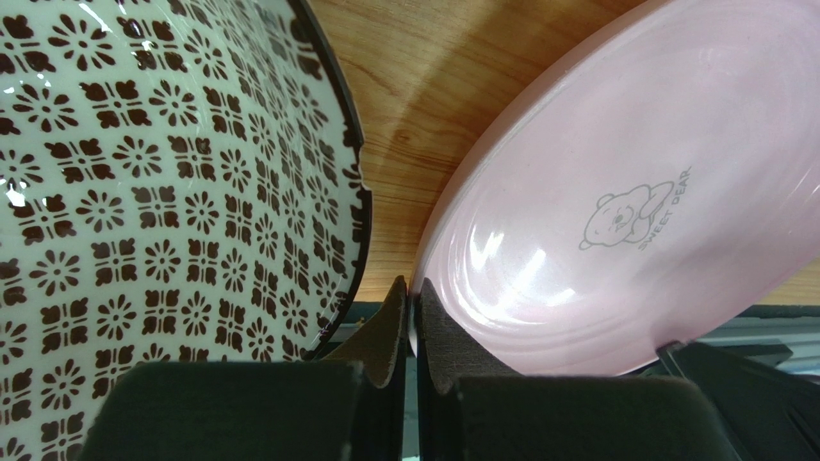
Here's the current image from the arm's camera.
Operator: Placing a thin print of this photo face down on a lightbox and looking down through the paper, which side would the pink plate located at [616, 192] appear on: left or right?
Robot: left
Operator: Imagine wiping the image blank with a sideways stroke beginning at the left border. Does the dark-patterned bowl located at [163, 192] vanish ahead of the centre point?
Robot: yes
